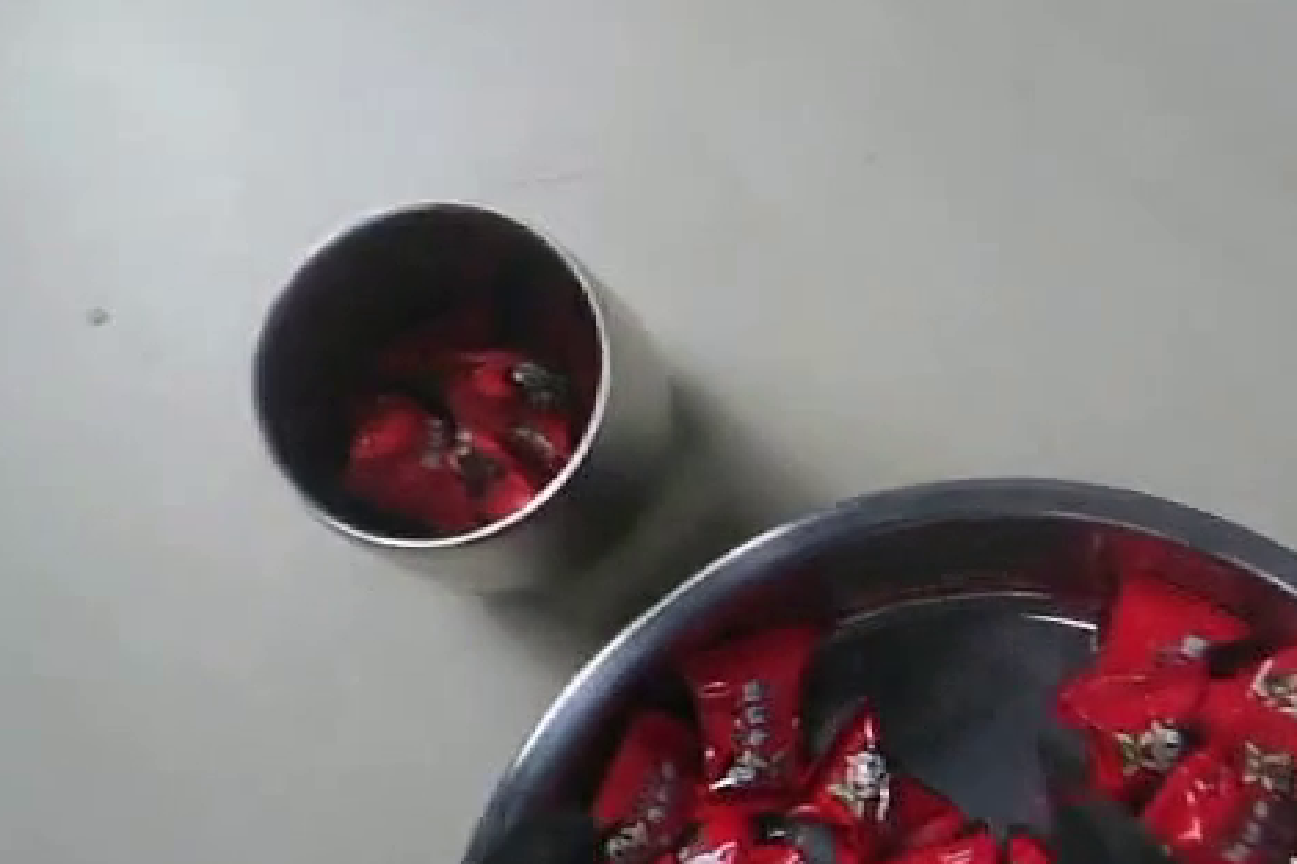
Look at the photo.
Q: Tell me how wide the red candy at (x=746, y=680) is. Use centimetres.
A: 2 cm
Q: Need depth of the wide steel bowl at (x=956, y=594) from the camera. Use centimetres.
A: 31 cm
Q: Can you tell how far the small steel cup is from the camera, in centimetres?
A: 27 cm
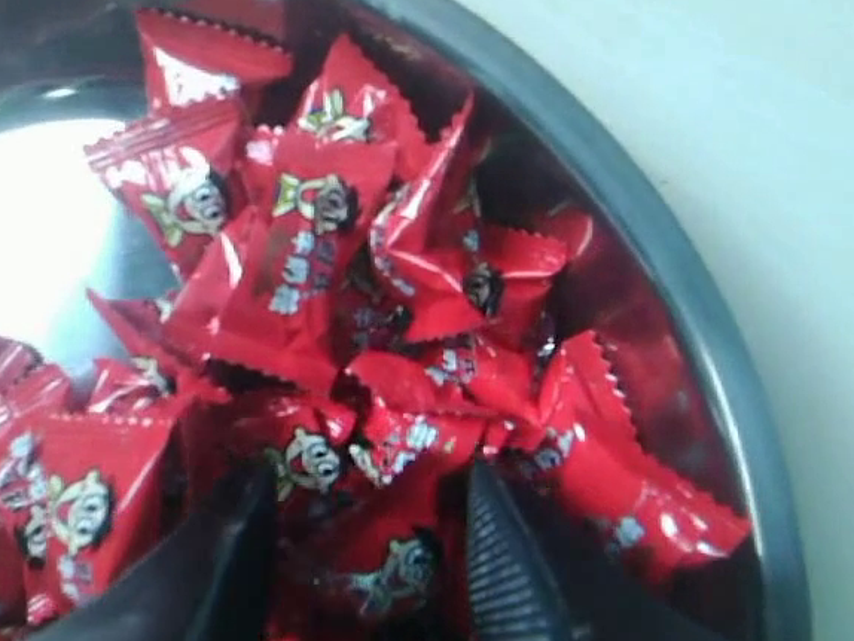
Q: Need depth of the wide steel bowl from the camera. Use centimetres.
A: 16 cm
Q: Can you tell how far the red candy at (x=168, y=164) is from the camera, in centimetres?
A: 13 cm
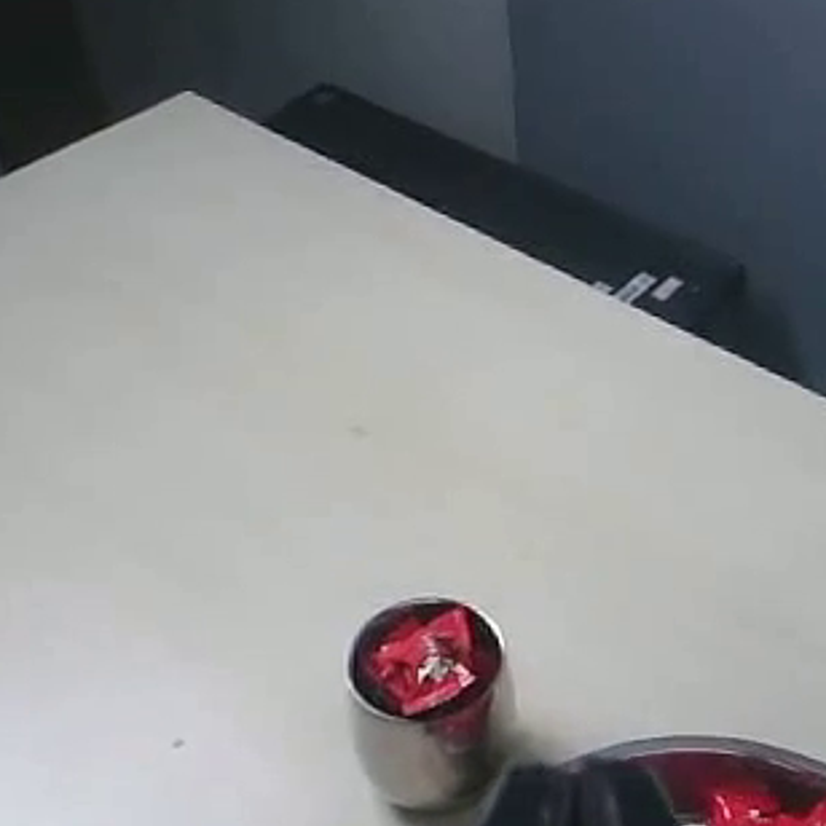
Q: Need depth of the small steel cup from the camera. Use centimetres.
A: 54 cm
